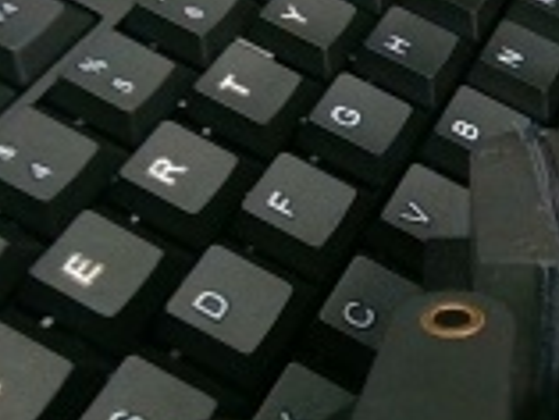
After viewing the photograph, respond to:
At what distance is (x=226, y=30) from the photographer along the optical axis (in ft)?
0.471

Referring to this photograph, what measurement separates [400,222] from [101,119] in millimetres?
52

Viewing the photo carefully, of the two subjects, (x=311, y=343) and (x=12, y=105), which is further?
(x=12, y=105)

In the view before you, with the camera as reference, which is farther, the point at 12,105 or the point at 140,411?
the point at 12,105

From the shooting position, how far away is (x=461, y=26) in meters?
0.145

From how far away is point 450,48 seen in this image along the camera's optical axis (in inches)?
5.48

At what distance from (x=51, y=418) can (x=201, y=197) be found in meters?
0.036

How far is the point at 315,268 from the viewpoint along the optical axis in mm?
122

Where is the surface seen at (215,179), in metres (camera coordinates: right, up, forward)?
(-0.009, 0.005, 0.127)

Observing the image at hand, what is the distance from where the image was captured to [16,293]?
0.408ft

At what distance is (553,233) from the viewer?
0.252 feet

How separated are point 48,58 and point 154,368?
5.9 cm

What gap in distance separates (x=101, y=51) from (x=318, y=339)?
0.202 ft

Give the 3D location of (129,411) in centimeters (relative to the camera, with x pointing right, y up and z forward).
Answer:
(-1.9, -2.6, 11.2)

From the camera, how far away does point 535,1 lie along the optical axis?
0.145 metres

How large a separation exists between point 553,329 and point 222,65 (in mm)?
81

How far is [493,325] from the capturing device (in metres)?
0.066

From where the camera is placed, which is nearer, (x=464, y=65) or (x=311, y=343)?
(x=311, y=343)

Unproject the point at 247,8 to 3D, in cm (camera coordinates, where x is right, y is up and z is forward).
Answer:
(-0.5, 3.7, 14.6)

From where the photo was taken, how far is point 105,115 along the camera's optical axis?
13.5cm

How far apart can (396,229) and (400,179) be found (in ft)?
0.043
